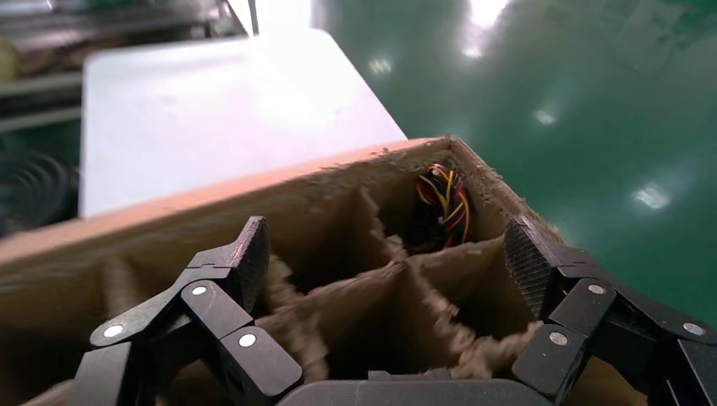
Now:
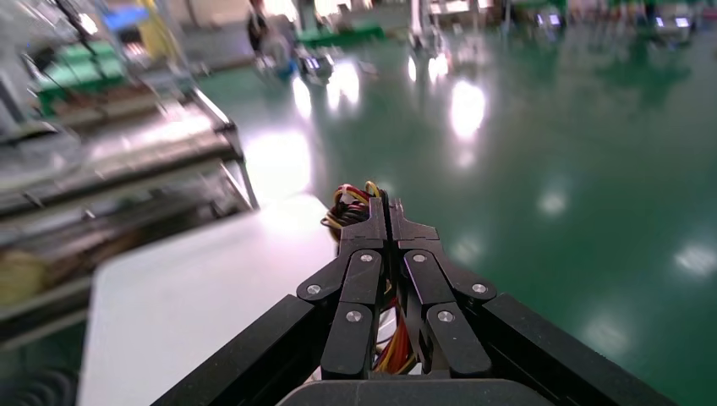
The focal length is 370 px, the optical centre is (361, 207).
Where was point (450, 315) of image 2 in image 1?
on the gripper
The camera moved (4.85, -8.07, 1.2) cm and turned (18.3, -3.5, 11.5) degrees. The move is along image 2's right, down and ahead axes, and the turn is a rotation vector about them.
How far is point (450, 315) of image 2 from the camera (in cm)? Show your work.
Match in image 1: it moves with the camera, so can't triangulate
Depth ~ 9.2 cm
